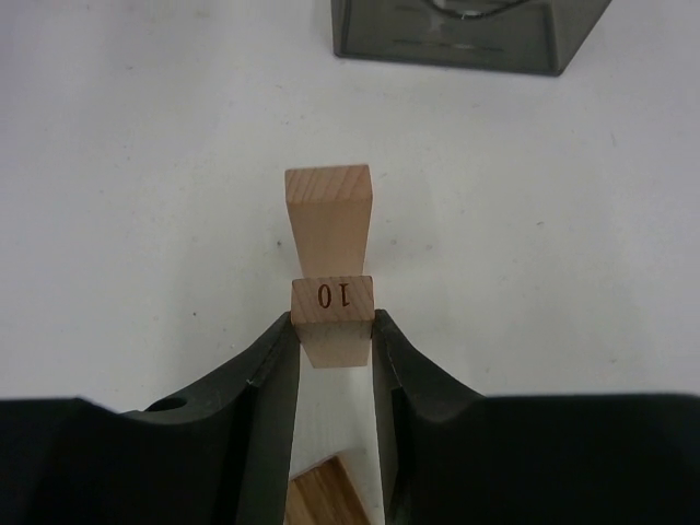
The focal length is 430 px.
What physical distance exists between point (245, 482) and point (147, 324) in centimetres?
17.2

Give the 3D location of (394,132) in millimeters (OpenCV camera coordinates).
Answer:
(26, -81, 264)

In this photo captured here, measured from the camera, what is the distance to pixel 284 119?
26.6cm

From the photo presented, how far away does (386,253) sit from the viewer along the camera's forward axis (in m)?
0.235

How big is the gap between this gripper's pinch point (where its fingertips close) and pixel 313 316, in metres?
0.024

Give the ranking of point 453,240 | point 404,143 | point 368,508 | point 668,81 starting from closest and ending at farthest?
point 368,508
point 453,240
point 404,143
point 668,81

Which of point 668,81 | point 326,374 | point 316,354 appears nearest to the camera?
point 316,354

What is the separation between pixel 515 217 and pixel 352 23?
0.566 ft

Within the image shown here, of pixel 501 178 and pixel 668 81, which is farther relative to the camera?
pixel 668 81

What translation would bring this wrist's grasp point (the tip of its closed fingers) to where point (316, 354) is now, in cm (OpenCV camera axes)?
(-0.8, 1.3, 0.7)

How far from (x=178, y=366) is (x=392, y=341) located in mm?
140

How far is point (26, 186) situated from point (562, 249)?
30.6 cm

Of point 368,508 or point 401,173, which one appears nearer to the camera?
point 368,508

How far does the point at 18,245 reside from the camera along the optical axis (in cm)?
23.2

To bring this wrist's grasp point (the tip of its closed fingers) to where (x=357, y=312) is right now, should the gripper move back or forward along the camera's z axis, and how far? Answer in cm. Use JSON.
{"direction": "back", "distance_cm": 2.1}

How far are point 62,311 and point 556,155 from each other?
0.949 feet

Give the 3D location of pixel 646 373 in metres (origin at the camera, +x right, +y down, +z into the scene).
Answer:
(0.148, 0.054, 0.214)

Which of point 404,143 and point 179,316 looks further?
point 404,143

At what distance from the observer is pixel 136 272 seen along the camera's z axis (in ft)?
0.746

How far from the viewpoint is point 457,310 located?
0.224 m

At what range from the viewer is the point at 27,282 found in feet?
0.736

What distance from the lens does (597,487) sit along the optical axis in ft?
0.097

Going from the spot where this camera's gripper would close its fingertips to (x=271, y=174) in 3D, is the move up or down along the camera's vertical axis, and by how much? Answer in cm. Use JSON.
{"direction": "up", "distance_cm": 7.2}

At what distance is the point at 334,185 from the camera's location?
0.484 ft

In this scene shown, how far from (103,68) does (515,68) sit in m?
0.269

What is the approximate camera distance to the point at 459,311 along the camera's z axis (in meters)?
0.224

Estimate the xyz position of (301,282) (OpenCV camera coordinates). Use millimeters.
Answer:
(-15, 5, 129)
